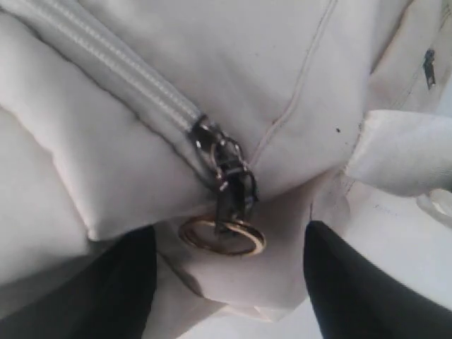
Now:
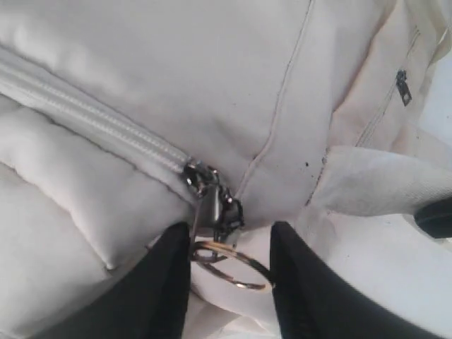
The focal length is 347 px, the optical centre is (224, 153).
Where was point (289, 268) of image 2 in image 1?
on the gripper
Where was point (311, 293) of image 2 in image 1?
on the gripper
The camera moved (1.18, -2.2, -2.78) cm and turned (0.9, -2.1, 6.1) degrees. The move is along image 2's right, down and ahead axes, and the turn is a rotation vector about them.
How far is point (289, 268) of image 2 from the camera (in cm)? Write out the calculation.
Same point in image 1: it moves with the camera, so can't triangulate
Estimated depth ≈ 8.4 cm
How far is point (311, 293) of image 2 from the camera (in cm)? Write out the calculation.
Same point in image 1: it moves with the camera, so can't triangulate
Estimated depth ≈ 7.0 cm
